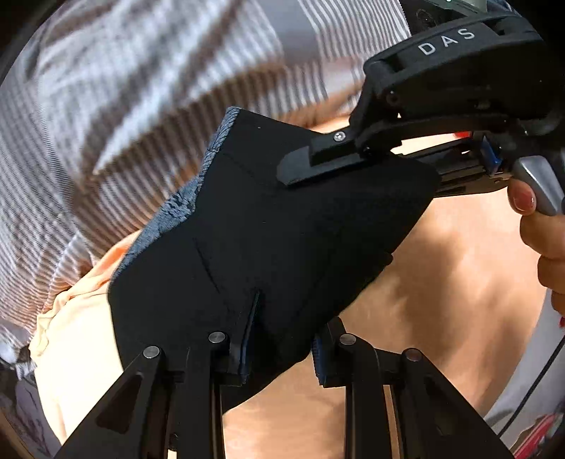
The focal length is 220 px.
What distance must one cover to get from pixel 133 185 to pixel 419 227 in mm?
341

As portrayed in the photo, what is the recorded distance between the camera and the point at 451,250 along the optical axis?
0.650 ft

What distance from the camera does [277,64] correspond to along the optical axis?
0.185 metres

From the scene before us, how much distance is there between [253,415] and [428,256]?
0.781 feet

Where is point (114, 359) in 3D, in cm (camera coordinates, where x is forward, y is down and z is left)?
(19.0, 15.9, 22.4)

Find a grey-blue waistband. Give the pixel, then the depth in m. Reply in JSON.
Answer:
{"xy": [184, 198], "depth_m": 0.187}

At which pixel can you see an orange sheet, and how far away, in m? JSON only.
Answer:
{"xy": [441, 290], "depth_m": 0.181}

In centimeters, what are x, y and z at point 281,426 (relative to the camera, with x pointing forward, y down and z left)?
(14.2, 16.7, 0.1)

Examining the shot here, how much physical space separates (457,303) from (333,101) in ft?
0.994

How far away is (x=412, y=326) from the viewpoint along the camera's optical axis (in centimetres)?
16.9

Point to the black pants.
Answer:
[283,233]

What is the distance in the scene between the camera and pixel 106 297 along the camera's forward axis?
23.1 centimetres

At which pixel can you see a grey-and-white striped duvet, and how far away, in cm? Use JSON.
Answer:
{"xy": [124, 117], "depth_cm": 15.0}

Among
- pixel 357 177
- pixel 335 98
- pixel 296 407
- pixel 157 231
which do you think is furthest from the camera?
pixel 335 98

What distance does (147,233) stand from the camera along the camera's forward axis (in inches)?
7.47

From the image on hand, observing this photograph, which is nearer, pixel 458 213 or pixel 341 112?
pixel 458 213

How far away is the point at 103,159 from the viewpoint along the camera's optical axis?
16.8 cm

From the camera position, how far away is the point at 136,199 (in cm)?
22.9

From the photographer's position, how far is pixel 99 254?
229mm

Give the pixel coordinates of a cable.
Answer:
(537, 381)

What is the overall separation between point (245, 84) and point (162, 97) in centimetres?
9.0

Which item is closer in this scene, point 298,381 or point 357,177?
point 357,177
